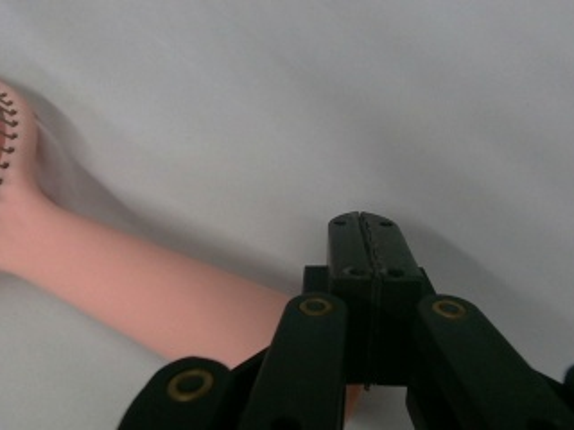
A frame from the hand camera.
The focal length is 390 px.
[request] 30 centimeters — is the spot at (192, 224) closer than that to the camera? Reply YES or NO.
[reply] YES.
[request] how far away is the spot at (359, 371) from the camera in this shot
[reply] 7.7 centimeters.
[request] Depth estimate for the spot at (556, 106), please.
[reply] 12.0 centimeters.
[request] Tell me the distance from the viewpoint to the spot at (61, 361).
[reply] 12.3 centimeters.
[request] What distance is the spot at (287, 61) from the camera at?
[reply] 13.2 centimeters.
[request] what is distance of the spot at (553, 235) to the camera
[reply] 11.2 centimeters.
